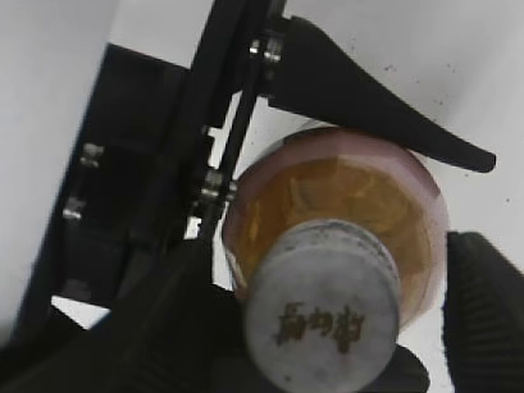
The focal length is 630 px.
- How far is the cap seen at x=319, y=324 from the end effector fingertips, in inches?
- 0.3 in.
